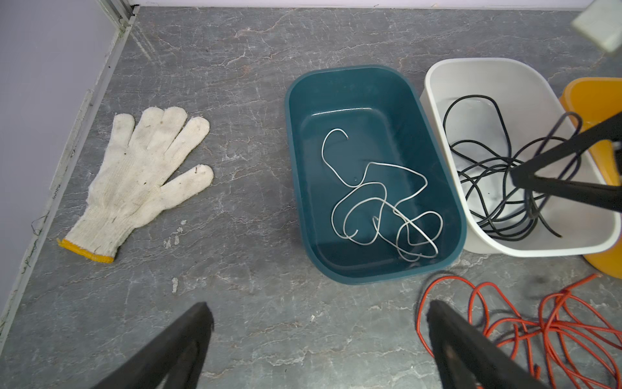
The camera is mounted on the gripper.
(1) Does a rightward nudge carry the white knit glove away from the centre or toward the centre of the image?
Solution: toward the centre
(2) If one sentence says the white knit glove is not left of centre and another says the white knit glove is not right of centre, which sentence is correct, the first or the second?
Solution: the second
